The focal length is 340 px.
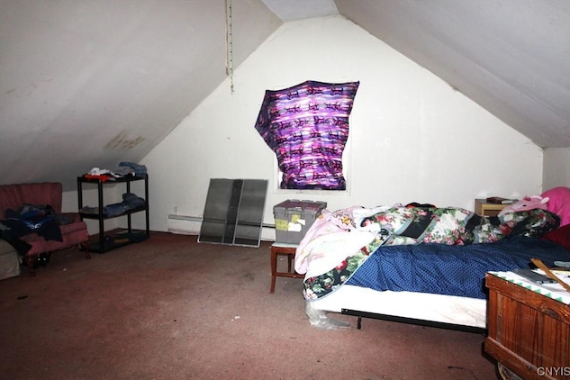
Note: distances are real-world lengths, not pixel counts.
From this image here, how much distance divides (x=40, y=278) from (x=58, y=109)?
1.67m

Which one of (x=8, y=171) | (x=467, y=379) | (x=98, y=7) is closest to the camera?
(x=467, y=379)

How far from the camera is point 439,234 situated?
101 inches

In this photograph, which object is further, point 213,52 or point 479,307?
point 213,52

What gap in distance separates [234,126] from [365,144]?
6.02 feet

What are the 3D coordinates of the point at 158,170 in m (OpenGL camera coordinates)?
(-1.97, 0.30, -5.26)

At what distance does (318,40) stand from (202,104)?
186cm

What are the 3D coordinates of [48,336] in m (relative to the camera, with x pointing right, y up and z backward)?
(-1.60, -0.99, -2.29)

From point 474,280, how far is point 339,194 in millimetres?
2472

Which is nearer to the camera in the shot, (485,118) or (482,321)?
(482,321)

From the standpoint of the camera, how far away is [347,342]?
7.31ft

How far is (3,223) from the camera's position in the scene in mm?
3421

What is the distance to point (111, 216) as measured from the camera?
14.1 feet

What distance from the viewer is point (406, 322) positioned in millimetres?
2203

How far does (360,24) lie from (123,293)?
3863mm

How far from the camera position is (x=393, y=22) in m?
3.20

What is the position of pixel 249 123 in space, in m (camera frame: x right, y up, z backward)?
(-0.49, 0.92, -4.74)

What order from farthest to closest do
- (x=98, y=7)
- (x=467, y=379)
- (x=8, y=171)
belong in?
(x=8, y=171)
(x=98, y=7)
(x=467, y=379)

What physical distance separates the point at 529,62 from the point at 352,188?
97.9 inches

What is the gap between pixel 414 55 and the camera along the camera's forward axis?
378 centimetres

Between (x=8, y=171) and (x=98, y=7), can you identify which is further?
(x=8, y=171)

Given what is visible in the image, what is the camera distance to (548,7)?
5.06ft

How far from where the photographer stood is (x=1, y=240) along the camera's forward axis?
334 centimetres
